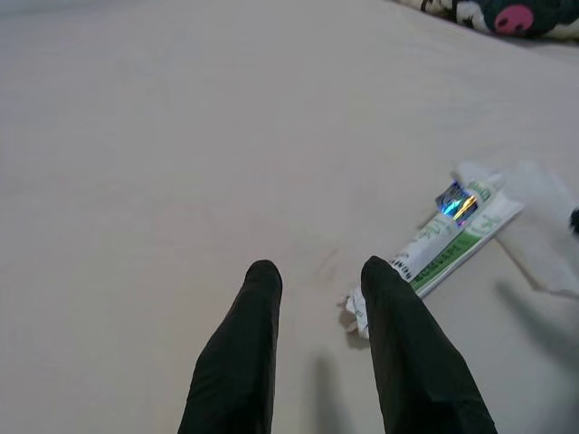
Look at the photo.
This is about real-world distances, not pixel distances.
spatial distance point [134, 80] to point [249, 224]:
0.29 m.
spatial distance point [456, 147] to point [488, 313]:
0.14 m.
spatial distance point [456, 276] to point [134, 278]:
0.19 m.
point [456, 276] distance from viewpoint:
0.20 m.
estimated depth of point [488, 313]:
0.19 m.
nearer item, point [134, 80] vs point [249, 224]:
Point [249, 224].
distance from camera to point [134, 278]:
0.22 m.
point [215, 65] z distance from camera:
0.45 m.
